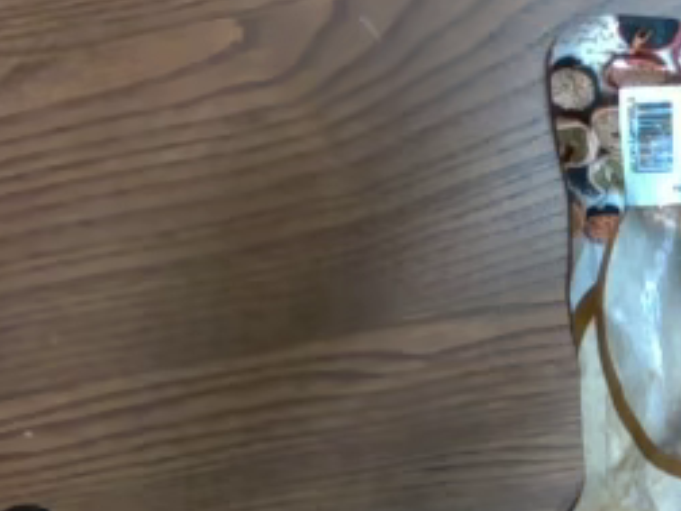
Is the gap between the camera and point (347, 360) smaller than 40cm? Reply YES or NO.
YES

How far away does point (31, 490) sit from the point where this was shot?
35.9cm

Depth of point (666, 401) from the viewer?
28.9cm

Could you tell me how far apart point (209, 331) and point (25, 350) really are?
7.1cm

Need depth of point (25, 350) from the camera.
35.4cm

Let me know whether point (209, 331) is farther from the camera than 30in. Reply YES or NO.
NO

